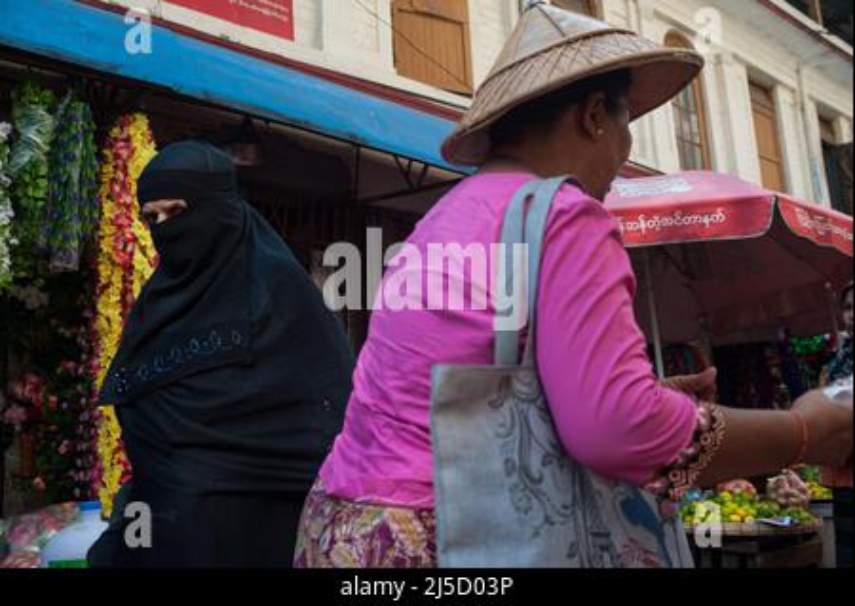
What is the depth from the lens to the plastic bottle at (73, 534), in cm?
289.3
